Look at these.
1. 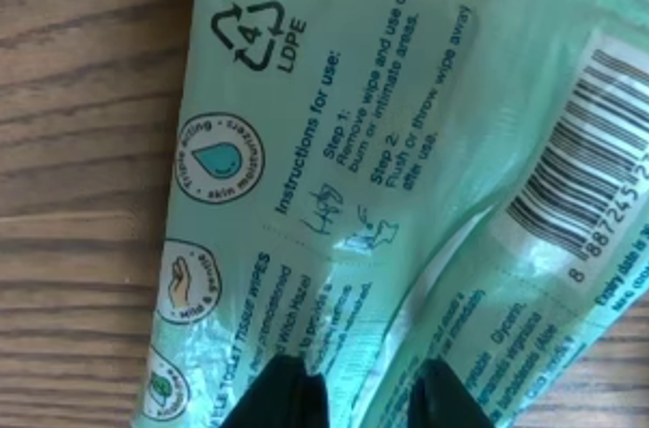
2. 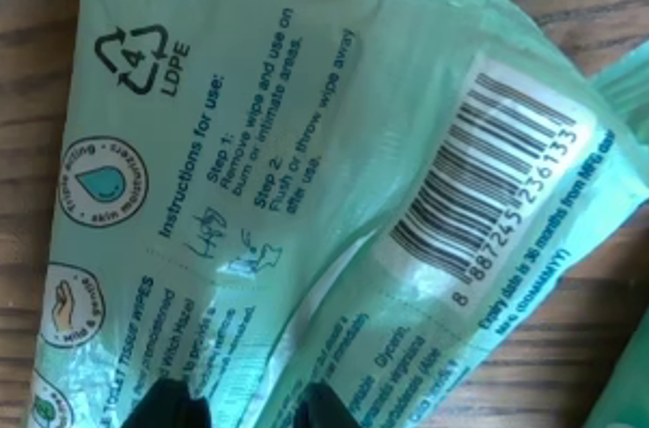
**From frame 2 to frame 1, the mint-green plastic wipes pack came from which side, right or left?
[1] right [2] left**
2

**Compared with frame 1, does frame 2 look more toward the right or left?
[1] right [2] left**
1

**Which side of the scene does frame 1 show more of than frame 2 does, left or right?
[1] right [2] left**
2

